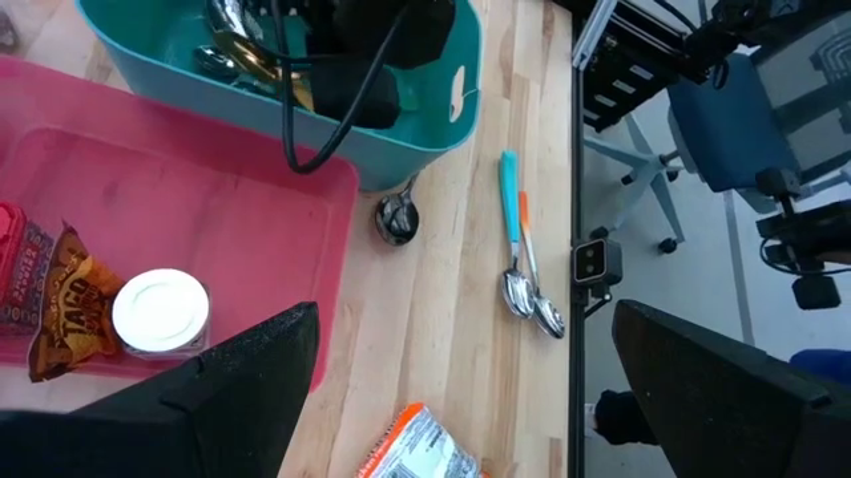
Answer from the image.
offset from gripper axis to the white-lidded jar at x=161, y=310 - Left: 0.15 metres, down: 0.05 metres
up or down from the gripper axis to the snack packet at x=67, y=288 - Down
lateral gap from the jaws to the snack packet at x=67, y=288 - Left: 0.20 metres
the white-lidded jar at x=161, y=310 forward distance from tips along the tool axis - 0.10 metres
